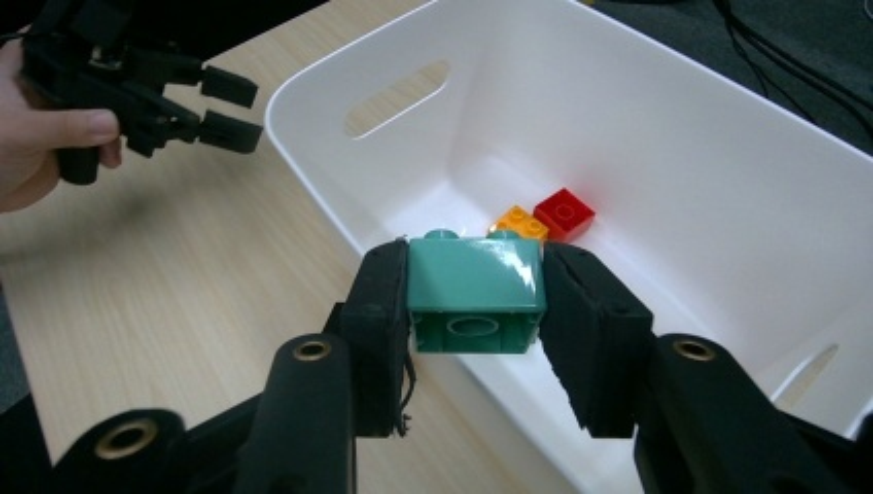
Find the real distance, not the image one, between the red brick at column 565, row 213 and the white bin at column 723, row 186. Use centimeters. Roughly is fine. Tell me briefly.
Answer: About 10 cm apart.
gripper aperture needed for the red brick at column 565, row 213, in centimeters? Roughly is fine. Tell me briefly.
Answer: Probably around 3 cm.
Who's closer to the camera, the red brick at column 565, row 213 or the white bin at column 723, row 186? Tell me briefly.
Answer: The white bin is closer to the camera.
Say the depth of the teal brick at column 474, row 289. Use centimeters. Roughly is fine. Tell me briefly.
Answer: Roughly 10 cm from the viewpoint.
